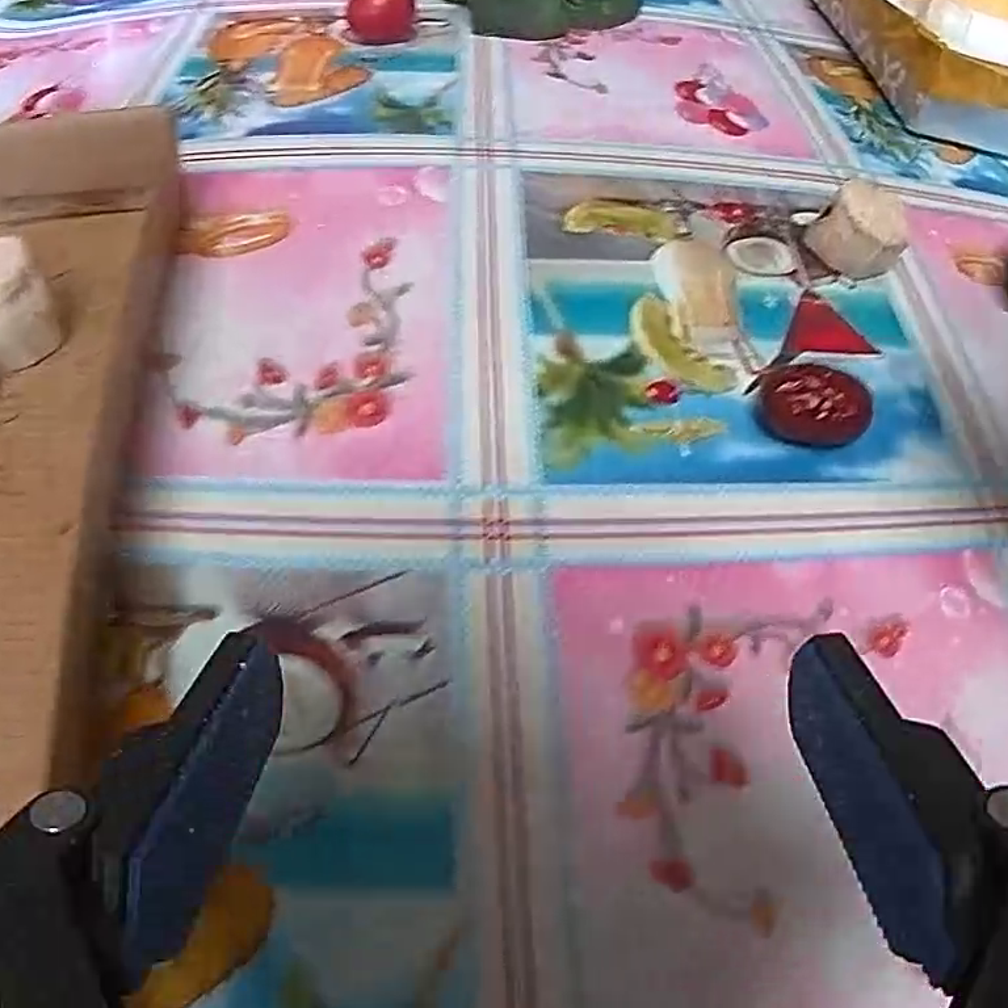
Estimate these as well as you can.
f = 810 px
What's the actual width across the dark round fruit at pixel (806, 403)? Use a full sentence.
The width across the dark round fruit at pixel (806, 403) works out to 2.2 centimeters.
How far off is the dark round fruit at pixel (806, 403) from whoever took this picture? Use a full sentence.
The dark round fruit at pixel (806, 403) lies at roughly 20.0 centimeters from the camera.
